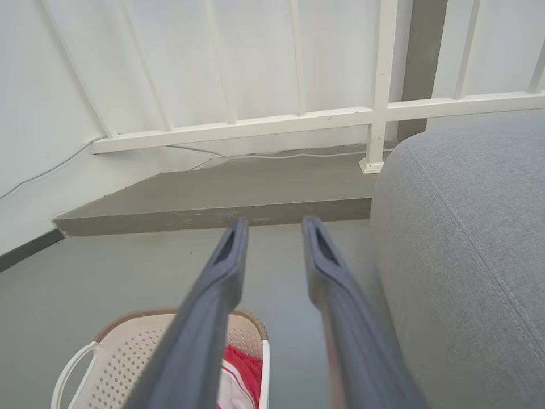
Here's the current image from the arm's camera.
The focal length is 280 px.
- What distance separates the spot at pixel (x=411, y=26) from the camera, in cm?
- approximately 80 centimeters
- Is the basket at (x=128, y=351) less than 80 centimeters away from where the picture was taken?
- yes
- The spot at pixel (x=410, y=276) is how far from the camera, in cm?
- approximately 33 centimeters
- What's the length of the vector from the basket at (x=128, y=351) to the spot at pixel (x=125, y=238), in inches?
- approximately 18 inches
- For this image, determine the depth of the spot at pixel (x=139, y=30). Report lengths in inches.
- approximately 26 inches
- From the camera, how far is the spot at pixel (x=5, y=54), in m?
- approximately 0.63 meters
